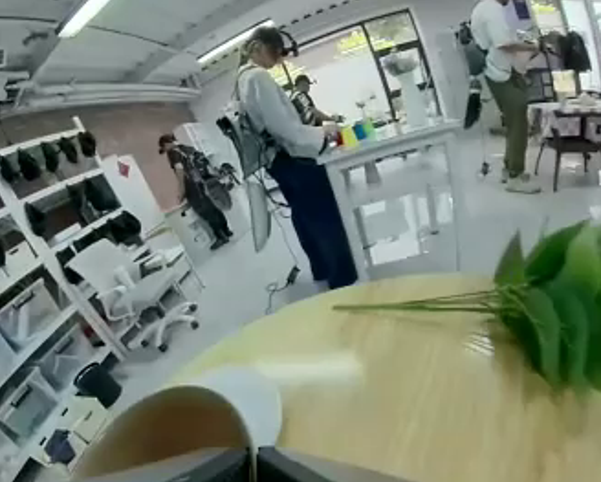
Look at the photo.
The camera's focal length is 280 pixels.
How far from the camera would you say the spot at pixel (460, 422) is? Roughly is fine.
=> 15 cm
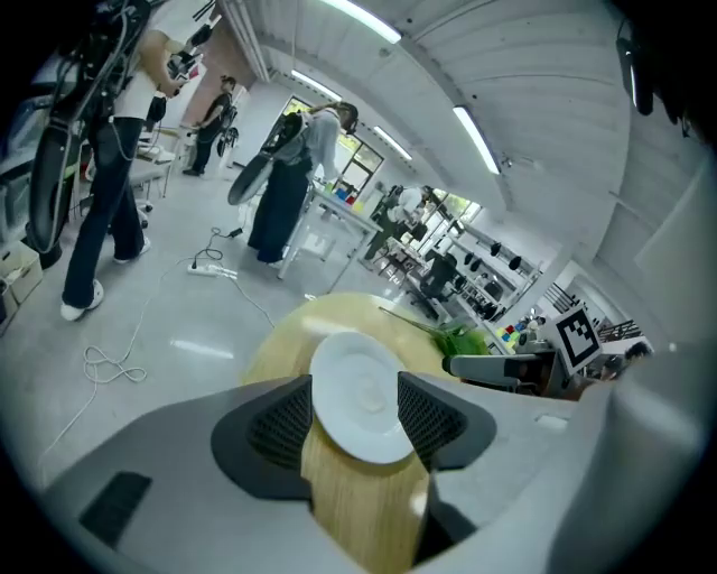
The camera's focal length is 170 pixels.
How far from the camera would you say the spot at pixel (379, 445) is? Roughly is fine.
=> 13 cm
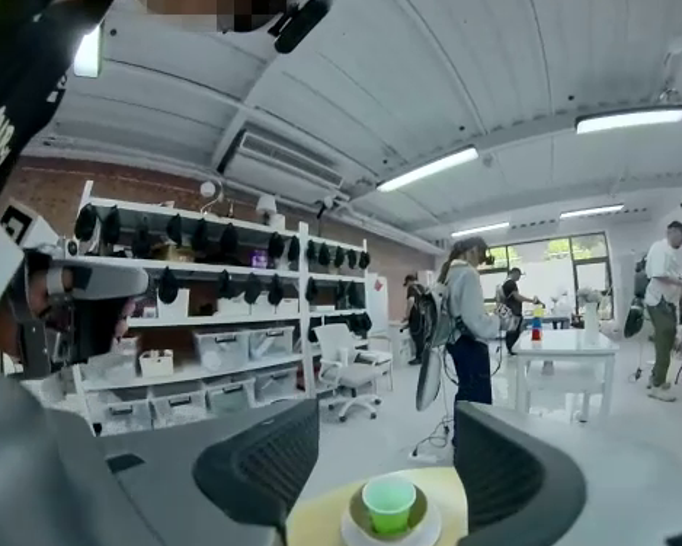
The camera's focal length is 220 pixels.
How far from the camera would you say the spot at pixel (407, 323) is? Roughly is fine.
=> 365 cm
